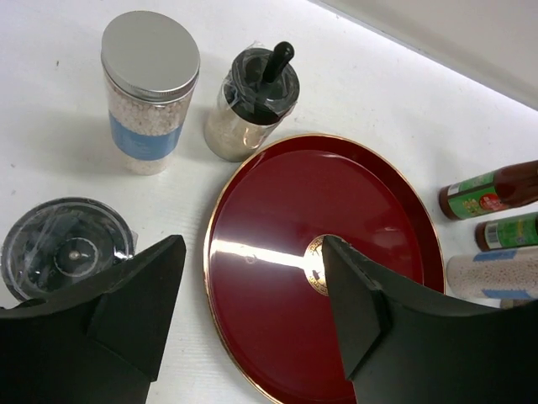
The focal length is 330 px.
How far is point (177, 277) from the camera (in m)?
0.14
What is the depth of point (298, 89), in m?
0.28
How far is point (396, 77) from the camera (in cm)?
49.9
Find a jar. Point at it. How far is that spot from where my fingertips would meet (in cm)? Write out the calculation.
Where the fingertips would meet: pixel (252, 243), depth ~ 14.9 cm
Jar: pixel (150, 55), depth ~ 19.8 cm
Forward = object depth - fingertip depth = 19.8 - 14.9 = 4.9 cm
Right of the fingertips ~ -6.4 cm
Down from the fingertips ~ -10.9 cm
Straight-line distance = sqrt(forward**2 + right**2 + down**2) = sqrt(4.9**2 + (-6.4)**2 + (-10.9)**2) = 13.6 cm
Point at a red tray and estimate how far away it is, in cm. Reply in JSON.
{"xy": [308, 187], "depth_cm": 39.0}
